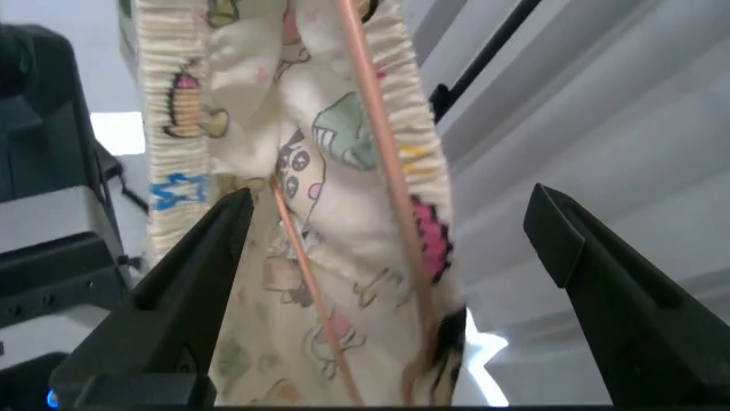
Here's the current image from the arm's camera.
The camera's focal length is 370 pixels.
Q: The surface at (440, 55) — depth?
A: approximately 1210mm
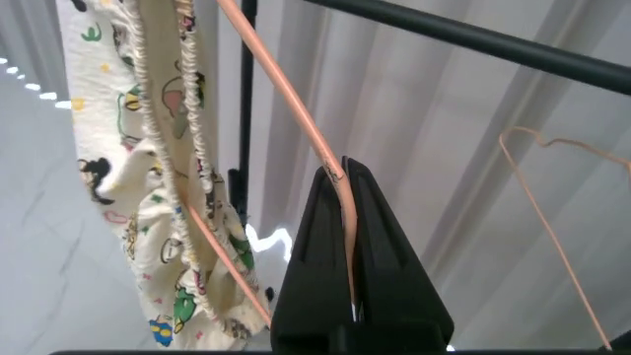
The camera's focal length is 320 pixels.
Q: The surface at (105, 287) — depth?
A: approximately 1164mm
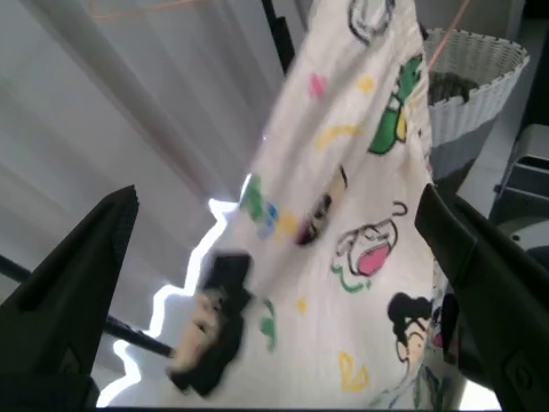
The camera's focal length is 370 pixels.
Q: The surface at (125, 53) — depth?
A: approximately 938mm
